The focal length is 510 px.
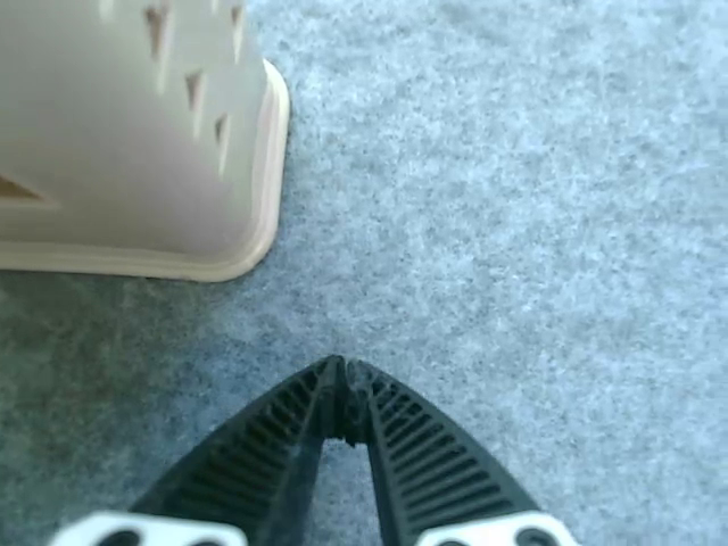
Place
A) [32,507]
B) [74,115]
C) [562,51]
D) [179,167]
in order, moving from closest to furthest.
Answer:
1. [74,115]
2. [179,167]
3. [32,507]
4. [562,51]

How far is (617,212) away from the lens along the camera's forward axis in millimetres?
154

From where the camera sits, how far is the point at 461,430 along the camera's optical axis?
0.097 m

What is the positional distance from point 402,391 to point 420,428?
0.012 m

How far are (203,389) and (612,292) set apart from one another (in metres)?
0.120

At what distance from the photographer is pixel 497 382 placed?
14.4 centimetres

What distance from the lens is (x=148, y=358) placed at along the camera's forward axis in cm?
14.5

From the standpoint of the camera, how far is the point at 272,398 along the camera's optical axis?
103 millimetres

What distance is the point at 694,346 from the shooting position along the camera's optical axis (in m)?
0.146

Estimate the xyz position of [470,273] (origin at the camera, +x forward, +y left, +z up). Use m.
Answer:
(0.150, -0.027, 0.000)

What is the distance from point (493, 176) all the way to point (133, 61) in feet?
0.364

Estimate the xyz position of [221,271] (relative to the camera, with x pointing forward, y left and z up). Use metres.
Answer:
(0.147, 0.045, 0.001)

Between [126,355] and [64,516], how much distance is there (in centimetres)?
4.5

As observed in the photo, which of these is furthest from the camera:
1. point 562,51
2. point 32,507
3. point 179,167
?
point 562,51

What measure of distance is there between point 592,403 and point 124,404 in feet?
0.425

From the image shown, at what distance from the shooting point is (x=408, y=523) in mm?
74

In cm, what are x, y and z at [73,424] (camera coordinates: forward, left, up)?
(14.2, 8.4, -4.2)

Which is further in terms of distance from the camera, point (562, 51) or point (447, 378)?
point (562, 51)

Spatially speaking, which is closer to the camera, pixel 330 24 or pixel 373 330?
pixel 373 330

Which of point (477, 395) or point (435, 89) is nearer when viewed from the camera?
point (477, 395)

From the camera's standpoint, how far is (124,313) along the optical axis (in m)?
0.148

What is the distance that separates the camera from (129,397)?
5.64 inches

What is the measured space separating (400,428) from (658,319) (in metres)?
0.093
